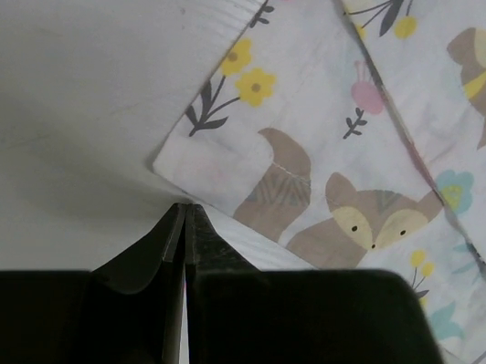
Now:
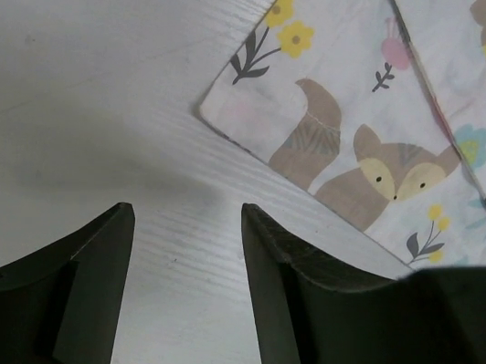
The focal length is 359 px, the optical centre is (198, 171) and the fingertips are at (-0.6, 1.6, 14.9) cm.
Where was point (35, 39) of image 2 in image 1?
out of view
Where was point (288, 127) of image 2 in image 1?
[252, 178]
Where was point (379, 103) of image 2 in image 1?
[352, 150]
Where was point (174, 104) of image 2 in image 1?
[125, 160]
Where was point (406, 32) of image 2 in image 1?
[377, 75]
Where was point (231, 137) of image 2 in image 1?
[190, 191]
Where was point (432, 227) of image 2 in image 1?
[415, 274]
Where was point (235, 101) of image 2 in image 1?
[193, 155]
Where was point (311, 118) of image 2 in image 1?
[277, 168]
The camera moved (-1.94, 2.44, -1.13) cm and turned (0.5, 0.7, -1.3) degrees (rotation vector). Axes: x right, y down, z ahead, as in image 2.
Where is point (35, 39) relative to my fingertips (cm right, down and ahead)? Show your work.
Same point in image 1: out of view, so can't triangulate
Depth ~ 14.0 cm
Right of the camera ~ -6.5 cm
Down from the camera ~ -5.2 cm
From the fingertips = (right, down, depth) - fingertips = (-6.5, -5.2, 14.0) - (-0.6, 1.6, 14.9) = (-5.9, -6.8, -0.9) cm
Would closing now pinch that exact spot? no
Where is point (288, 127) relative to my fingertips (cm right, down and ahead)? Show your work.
Same point in image 1: (252, 178)
Lens distortion: small
Corrected for the turn = (252, 178) rotated by (-0.5, -0.7, 1.3) degrees = (247, 182)
Parallax in y = 182 - 127 = 55 px
Pixels from centre = 182 - 171 = 11 px
Depth = (focal length * move down - pixels from centre * move ahead) / parallax = (359 * 2.44 - 11 * (-1.13)) / 55 = (875.96 - (-12.43)) / 55 = 888.39 / 55 = 16.2 cm
Right of the camera = (x - centre x) * depth / focal length = (288 - 198) * 16.2 / 359 = 4.1 cm
Down from the camera = (y - centre y) * depth / focal length = (127 - 171) * 16.2 / 359 = -2.0 cm
From the fingertips = (right, down, depth) - fingertips = (4.1, -2.0, 16.2) - (-0.6, 1.6, 14.9) = (4.7, -3.6, 1.3) cm
Would closing now pinch that exact spot? no
